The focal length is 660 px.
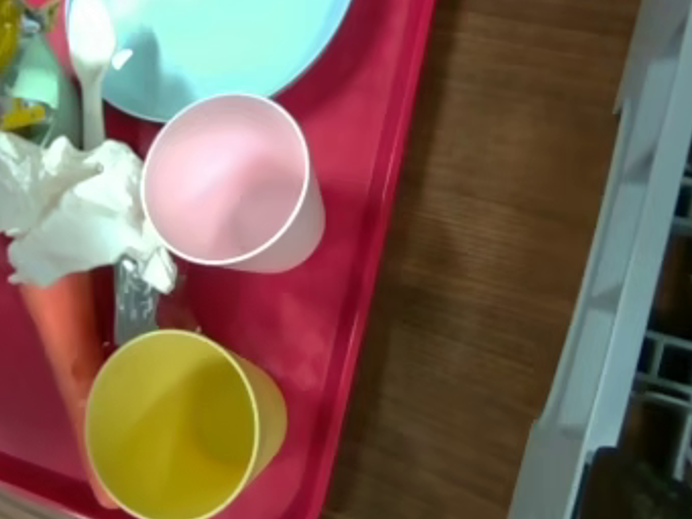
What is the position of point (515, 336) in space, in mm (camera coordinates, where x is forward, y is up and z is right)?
(328, -37, 79)

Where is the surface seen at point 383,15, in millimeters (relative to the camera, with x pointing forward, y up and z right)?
(370, 137, 20)

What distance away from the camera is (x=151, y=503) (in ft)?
0.87

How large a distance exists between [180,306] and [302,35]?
169mm

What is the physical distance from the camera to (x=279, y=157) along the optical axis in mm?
309

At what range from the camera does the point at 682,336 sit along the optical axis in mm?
312

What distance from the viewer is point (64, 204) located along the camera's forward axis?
0.29m

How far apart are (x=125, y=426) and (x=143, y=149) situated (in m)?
0.17

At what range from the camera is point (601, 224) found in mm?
289

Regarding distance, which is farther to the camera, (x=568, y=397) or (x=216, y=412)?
(x=216, y=412)

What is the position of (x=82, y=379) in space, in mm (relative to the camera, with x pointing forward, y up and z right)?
(332, -63, -137)

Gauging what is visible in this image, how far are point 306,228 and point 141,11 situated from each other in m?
0.21

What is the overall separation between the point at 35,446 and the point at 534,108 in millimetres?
327

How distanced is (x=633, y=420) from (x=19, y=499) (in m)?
0.32

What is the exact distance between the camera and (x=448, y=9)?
0.37m

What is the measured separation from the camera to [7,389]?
0.37 metres

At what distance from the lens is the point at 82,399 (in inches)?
12.98

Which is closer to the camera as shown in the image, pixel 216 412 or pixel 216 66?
pixel 216 412

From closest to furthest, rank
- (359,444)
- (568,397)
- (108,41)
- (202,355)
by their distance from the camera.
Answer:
(568,397) → (202,355) → (359,444) → (108,41)

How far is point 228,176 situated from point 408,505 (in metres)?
0.18

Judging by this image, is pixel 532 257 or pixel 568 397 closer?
pixel 568 397

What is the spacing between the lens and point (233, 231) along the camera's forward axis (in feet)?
1.10

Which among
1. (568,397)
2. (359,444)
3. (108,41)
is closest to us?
(568,397)
